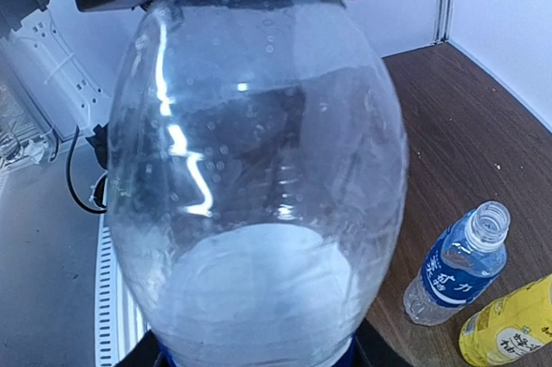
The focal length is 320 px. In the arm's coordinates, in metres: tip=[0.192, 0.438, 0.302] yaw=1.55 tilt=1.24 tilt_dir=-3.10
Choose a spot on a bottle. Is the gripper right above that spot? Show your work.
Bottle: pixel (259, 152)
Spot straight below the gripper: (261, 310)
Error right in the picture ≈ 0.012 m
Error up in the picture ≈ 0.005 m
Picture right, in the arm's axes = (cos(yaw), sin(yaw)) = (cos(1.55), sin(1.55)) = (0.021, 1.000)
Picture up, in the arm's axes = (-sin(yaw), cos(yaw)) = (-1.000, 0.021)
Move = error right × picture right + error up × picture up = 0.012 × (0.021, 1.000) + 0.005 × (-1.000, 0.021) = (-0.005, 0.012) m
Goal = tip + move = (0.192, 0.438) + (-0.005, 0.012) = (0.187, 0.450) m
Distance to move = √((-0.005)² + 0.012²) = 0.013 m
Lined up (within 0.02 m)? 0.013 < 0.02, so yes
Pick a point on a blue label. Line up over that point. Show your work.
Blue label: pixel (453, 287)
Spot straight below the gripper: (261, 310)
Error right in the picture ≈ 0.125 m
Error up in the picture ≈ 0.036 m
Picture right, in the arm's axes = (cos(yaw), sin(yaw)) = (cos(1.55), sin(1.55)) = (0.021, 1.000)
Picture up, in the arm's axes = (-sin(yaw), cos(yaw)) = (-1.000, 0.021)
Move = error right × picture right + error up × picture up = 0.125 × (0.021, 1.000) + 0.036 × (-1.000, 0.021) = (-0.033, 0.126) m
Goal = tip + move = (0.192, 0.438) + (-0.033, 0.126) = (0.159, 0.564) m
Distance to move = √((-0.033)² + 0.126²) = 0.130 m
Lined up to begin with (within 0.02 m)? 0.130 ≥ 0.02, so no
